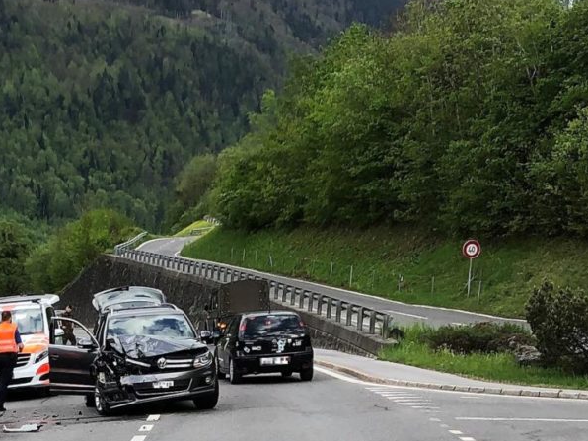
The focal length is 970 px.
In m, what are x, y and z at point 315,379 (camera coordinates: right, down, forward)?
(0.52, 3.93, 24.10)

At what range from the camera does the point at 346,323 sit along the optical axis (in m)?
34.9

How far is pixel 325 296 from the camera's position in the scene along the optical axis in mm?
36591

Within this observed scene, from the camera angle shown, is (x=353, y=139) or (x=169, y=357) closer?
(x=169, y=357)

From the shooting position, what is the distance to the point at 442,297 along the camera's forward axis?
1732 inches

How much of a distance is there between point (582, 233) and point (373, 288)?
13438mm

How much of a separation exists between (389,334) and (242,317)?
8.36 meters

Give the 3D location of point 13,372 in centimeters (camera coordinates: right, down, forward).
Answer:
(-578, 314, 1965)

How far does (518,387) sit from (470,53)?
1354 inches

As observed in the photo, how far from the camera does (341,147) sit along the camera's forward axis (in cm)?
5922

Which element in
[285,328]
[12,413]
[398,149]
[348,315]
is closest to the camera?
[12,413]

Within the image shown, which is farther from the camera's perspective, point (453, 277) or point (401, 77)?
point (401, 77)

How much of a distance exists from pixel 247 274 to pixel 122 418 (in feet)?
138

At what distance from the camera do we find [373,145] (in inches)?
2228

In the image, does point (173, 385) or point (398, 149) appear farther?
point (398, 149)

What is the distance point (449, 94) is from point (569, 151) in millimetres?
12495

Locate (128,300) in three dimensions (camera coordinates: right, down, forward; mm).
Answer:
(-5242, 2540, 30546)

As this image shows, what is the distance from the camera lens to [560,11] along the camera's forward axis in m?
44.8

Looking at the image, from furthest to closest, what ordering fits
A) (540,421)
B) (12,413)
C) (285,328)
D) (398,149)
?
(398,149) > (285,328) > (12,413) > (540,421)

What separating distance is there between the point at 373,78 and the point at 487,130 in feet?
44.8

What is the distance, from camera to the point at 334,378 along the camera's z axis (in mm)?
24263

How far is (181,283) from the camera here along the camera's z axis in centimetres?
6081

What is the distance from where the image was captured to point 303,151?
6769 cm
